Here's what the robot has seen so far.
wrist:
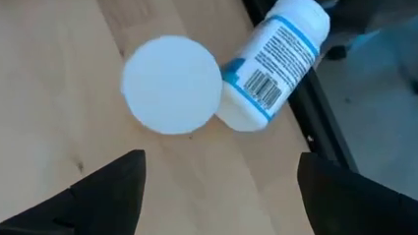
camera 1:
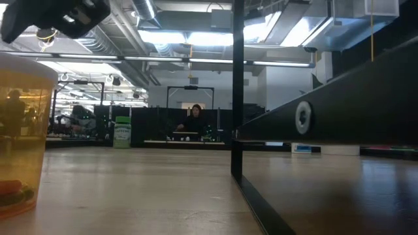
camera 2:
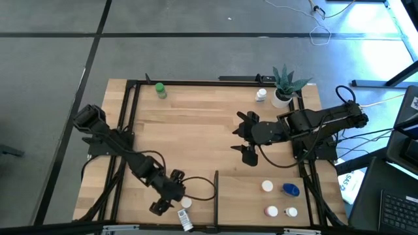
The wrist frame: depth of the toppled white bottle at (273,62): 187 millimetres.
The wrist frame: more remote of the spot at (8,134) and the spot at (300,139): The spot at (300,139).
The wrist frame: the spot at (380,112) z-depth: 1155 millimetres.
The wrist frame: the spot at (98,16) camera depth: 215 millimetres.
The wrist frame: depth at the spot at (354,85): 1143 millimetres.
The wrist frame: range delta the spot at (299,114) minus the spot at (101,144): 40 millimetres.
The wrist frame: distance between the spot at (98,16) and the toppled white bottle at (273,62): 123 millimetres.
